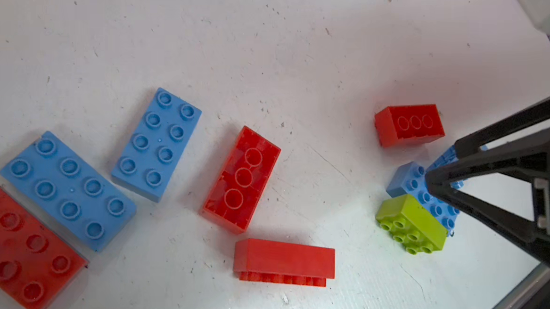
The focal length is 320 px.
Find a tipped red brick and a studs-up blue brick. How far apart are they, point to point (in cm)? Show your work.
Tipped red brick: pixel (283, 259), depth ≈ 20.3 cm
Studs-up blue brick: pixel (159, 141), depth ≈ 20.3 cm
Offset in the image plane ≈ 10.6 cm
Depth offset = 20.3 - 20.3 = 0.0 cm
Total distance = √(offset in the image plane² + depth offset²) = √(10.6² + 0.0²) = 10.6 cm
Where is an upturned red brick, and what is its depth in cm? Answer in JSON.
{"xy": [241, 179], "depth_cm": 21.9}
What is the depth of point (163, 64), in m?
0.237
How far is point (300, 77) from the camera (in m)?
0.285
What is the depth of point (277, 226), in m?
0.241
